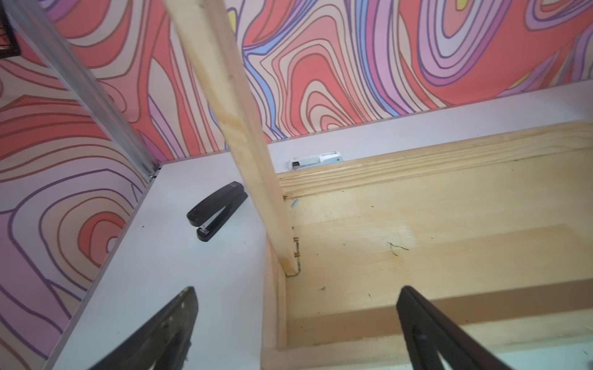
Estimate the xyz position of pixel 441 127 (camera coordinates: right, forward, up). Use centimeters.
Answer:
(30.7, 44.2, 10.9)

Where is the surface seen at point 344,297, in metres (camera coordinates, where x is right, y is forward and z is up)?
(0.055, 0.247, -0.129)

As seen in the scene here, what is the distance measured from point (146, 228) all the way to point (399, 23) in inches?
23.87

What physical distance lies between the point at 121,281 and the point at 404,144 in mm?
542

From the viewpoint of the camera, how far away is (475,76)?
1.587 feet

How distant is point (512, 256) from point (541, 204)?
0.103 meters

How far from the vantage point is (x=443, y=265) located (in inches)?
10.03

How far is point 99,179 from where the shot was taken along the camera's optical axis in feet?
1.318

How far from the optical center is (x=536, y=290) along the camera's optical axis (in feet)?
0.732

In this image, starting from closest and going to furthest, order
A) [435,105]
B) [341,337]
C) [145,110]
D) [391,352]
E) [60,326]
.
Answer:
[391,352]
[341,337]
[60,326]
[145,110]
[435,105]

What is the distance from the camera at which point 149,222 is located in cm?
38.7

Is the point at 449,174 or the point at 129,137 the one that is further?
the point at 129,137

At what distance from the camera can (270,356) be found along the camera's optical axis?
18.1cm

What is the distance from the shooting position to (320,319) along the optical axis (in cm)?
23.4

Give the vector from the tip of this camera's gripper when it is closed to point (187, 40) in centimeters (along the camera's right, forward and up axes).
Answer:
(-5.2, 0.1, 11.2)

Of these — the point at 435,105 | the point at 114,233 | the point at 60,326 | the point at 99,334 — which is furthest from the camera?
the point at 435,105

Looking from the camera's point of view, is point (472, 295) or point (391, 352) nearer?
point (391, 352)

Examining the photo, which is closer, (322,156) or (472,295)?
(472,295)

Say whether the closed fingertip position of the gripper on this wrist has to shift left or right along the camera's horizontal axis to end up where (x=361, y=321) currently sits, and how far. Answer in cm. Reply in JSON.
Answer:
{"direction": "right", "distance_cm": 7.0}

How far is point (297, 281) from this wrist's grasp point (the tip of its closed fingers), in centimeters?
18.5

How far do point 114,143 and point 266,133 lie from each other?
12.95 inches

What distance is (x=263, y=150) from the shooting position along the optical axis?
168 mm

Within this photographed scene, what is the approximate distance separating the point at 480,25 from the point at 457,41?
1.72 inches

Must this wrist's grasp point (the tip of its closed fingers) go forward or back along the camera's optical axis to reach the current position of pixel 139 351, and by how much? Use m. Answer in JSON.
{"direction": "back", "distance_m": 0.034}

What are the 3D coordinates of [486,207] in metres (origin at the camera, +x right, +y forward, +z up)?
(0.271, 0.297, -0.034)

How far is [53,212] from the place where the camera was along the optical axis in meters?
0.320

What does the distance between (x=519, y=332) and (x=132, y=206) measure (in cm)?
63.3
